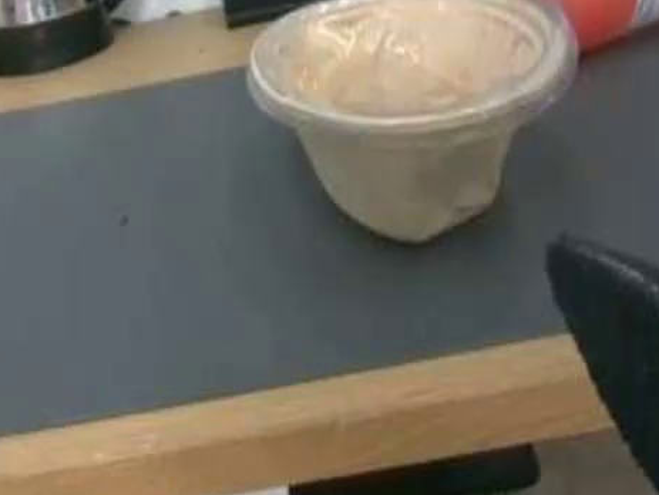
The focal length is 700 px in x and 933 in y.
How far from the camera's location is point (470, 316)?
311 millimetres

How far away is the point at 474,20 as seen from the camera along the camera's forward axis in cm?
42.4

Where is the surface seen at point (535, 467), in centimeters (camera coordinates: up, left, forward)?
(-32.7, -39.8, 149.8)

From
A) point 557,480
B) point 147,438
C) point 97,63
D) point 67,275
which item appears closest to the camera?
point 147,438

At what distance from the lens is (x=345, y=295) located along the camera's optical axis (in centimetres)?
33.0

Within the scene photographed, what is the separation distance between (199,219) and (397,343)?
0.496ft

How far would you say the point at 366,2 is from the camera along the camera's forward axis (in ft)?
1.536

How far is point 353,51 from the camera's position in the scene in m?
0.454

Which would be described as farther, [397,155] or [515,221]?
[515,221]

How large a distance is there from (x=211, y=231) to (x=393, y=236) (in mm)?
105

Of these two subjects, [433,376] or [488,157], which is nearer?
[433,376]

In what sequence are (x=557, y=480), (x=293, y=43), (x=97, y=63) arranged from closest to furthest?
(x=293, y=43), (x=97, y=63), (x=557, y=480)

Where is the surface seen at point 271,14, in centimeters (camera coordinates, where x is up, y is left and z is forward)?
(19.3, 6.5, 77.3)

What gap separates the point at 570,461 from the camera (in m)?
1.528

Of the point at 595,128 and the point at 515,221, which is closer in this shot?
the point at 515,221

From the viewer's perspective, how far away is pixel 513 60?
38.6 cm

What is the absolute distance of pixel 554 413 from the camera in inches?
10.98

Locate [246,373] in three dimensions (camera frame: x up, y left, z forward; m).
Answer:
(-0.039, 0.035, 0.290)

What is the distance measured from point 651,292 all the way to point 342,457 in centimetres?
17.7

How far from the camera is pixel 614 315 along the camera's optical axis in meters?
0.114

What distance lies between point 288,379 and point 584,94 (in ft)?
1.005

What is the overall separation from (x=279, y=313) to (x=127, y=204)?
0.155 m
